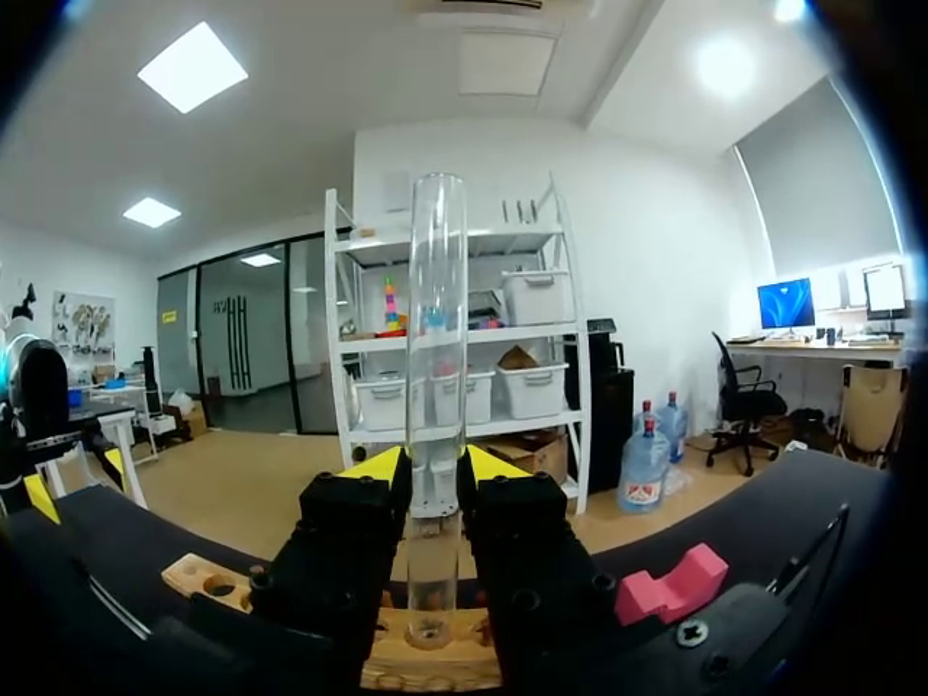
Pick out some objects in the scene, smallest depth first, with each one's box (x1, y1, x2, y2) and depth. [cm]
- large blue water bottle: [618, 415, 670, 513]; 113.2 cm
- white plastic storage bin: [497, 362, 568, 419]; 128.4 cm
- white metal shelf: [348, 410, 581, 444]; 128.8 cm
- cardboard box: [481, 431, 568, 484]; 128.8 cm
- white plastic storage bin: [503, 270, 574, 326]; 129.0 cm
- white metal shelf: [339, 322, 577, 355]; 130.4 cm
- white plastic storage bin: [357, 376, 425, 431]; 130.7 cm
- large blue water bottle: [657, 392, 687, 464]; 148.2 cm
- white metal shelf: [334, 225, 563, 268]; 150.0 cm
- cardboard box: [184, 402, 209, 438]; 272.2 cm

